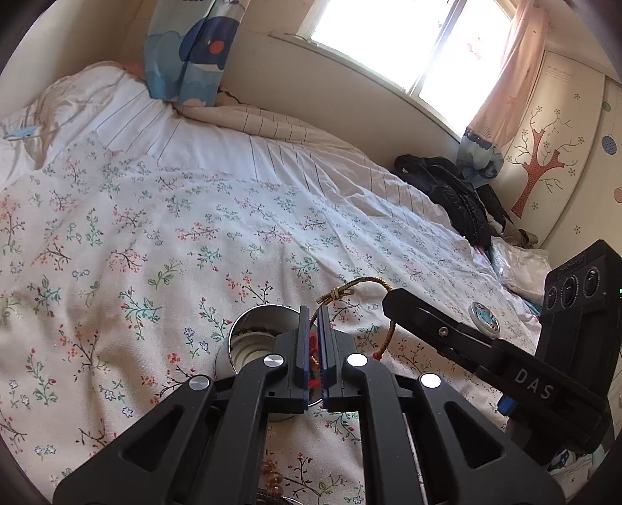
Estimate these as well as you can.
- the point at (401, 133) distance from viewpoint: 106.3 cm
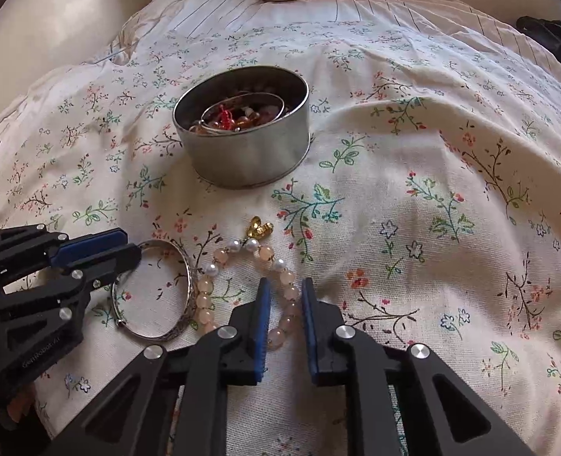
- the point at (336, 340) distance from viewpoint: 7.5 cm
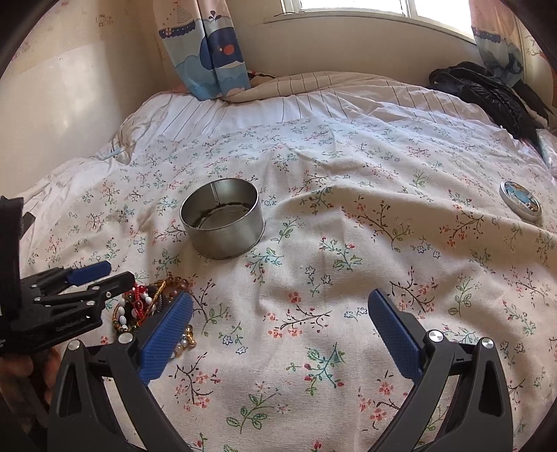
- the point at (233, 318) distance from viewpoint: 17.6 cm
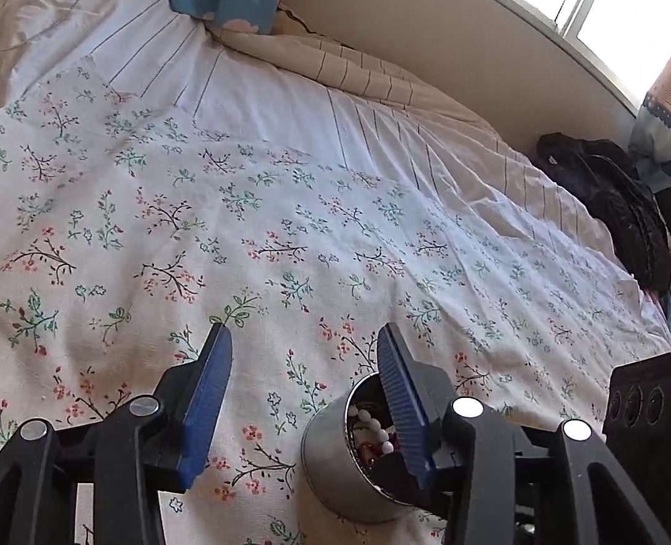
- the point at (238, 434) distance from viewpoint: 21.5 cm
